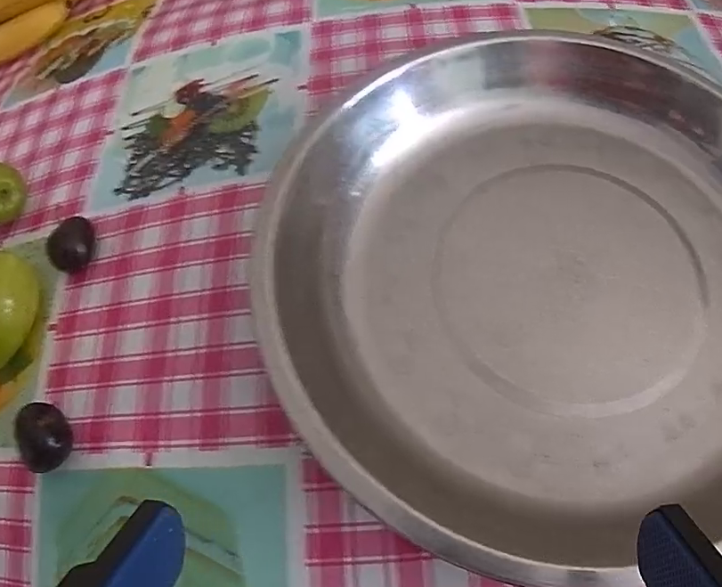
Range to the empty steel plate at (575, 297)? I need it in centimeters.
=> 20.0 centimeters
Estimate the distance from the camera to the point at (24, 449). I need it in centimeters.
=> 18.5 centimeters
For this image, determine the depth of the point at (80, 485). I need it in centimeters.
=> 19.3 centimeters
